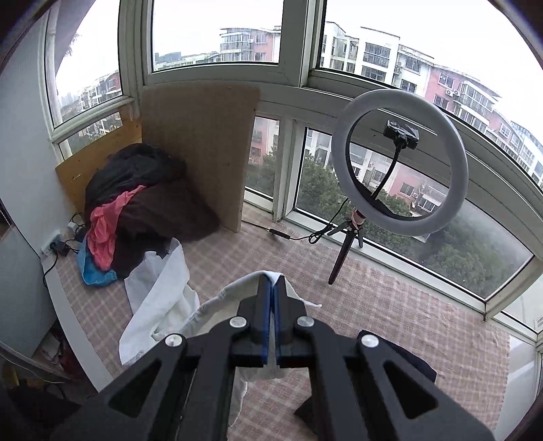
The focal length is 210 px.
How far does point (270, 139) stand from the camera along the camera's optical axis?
0.56 meters

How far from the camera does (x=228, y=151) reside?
0.51 metres

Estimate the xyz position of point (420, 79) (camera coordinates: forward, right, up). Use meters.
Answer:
(0.273, 0.315, 0.308)

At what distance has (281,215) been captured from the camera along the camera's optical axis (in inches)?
26.36

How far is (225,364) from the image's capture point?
57 millimetres

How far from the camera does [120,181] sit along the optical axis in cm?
48.2

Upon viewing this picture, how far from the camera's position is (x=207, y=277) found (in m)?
0.51

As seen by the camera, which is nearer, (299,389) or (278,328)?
(278,328)

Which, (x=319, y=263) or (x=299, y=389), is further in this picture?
(x=319, y=263)

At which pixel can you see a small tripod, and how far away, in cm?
(354, 222), 41.8 cm

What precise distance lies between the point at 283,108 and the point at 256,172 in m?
0.28

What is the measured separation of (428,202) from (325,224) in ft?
1.08

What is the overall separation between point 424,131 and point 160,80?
2.697 feet

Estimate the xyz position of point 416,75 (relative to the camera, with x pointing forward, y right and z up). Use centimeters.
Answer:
(27.2, 30.6, 31.8)

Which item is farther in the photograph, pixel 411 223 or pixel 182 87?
pixel 182 87

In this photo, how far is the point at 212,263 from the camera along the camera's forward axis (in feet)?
1.80

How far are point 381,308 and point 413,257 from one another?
0.21m

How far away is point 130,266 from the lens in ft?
1.57
